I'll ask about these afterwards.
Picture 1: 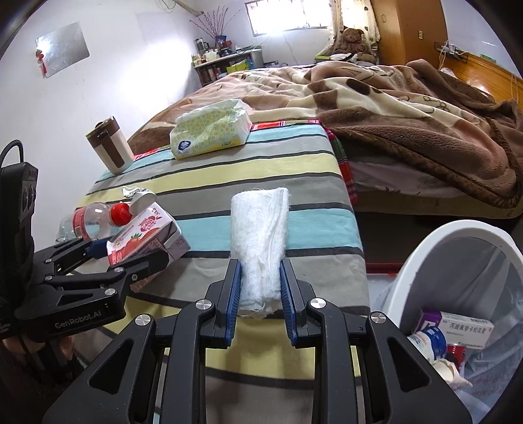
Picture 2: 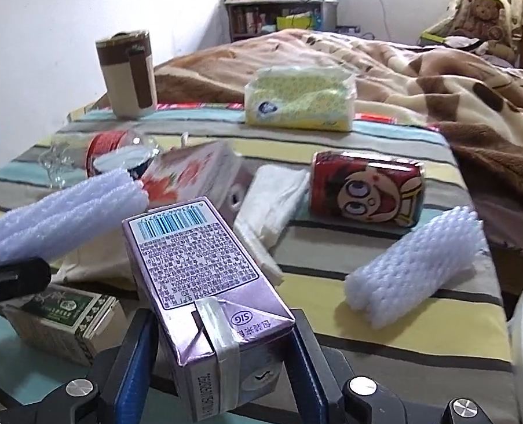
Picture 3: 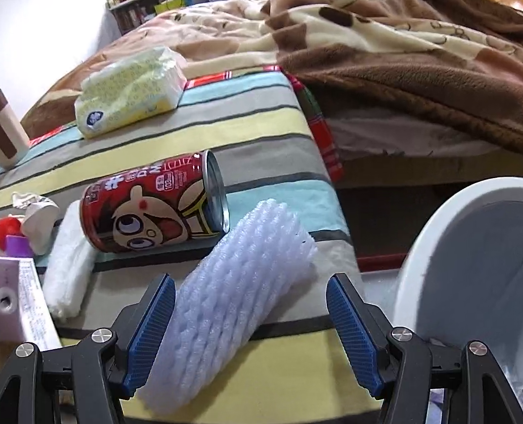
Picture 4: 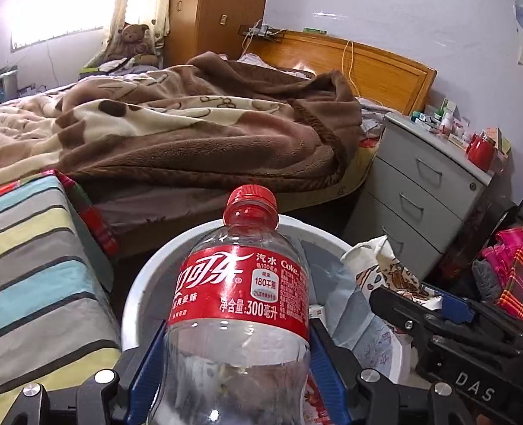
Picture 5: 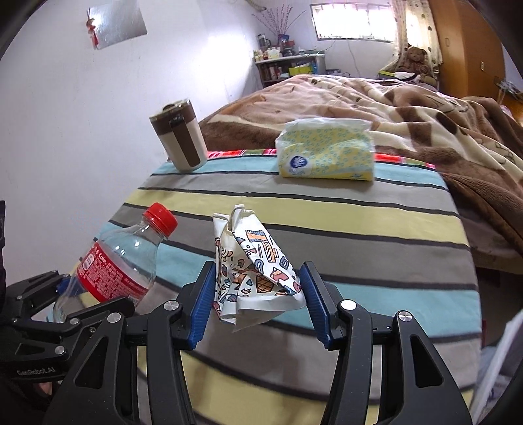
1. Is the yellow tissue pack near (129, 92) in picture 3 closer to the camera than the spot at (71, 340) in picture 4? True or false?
false
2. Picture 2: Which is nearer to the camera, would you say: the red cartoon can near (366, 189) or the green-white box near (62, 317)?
green-white box
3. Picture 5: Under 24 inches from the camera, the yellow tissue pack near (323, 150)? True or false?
true
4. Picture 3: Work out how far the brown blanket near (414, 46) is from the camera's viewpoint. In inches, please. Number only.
17.5
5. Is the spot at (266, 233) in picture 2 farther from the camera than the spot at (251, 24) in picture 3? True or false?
false
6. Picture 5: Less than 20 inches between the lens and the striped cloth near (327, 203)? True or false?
true
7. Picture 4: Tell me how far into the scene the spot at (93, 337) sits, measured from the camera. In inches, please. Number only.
5.8
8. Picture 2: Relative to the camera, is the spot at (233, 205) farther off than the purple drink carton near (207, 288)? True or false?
true
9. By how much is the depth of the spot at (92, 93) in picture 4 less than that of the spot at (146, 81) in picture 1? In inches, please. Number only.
24.0
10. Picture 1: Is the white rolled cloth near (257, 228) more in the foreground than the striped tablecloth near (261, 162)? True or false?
true
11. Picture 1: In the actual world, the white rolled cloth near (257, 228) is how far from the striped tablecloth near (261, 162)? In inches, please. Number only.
5.8
